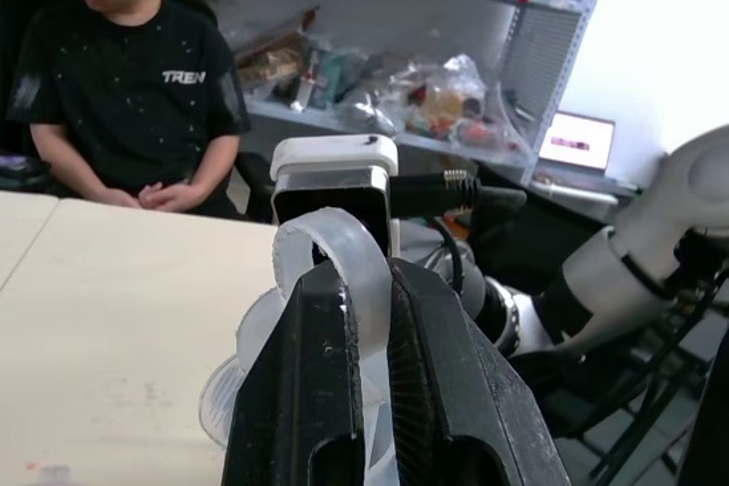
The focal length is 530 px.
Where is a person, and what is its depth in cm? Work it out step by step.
Location: (141, 92)
Endpoints: (21, 50), (235, 72)
Size in pixels = sqrt((235 - 21)^2 + (72 - 50)^2) = 215 px
Actual size ≈ 41.3 cm
Depth = focal length * actual size / size in pixels = 530 * 41.3 / 215 = 101.8 cm
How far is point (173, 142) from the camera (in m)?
1.061
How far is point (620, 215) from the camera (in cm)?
33.4
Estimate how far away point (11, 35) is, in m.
1.027
